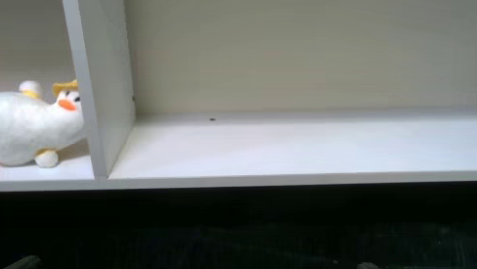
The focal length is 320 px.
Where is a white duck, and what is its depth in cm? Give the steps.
Location: (27, 127)
Endpoints: (6, 92), (7, 165)
Apparent size = sqrt((7 - 6)**2 + (165 - 92)**2) = 73 px
True size ~ 7.5 cm
Depth = focal length * true size / apparent size = 320 * 7.5 / 73 = 32.9 cm
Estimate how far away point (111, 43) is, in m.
0.34
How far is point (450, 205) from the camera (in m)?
0.39
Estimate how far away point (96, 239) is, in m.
0.36
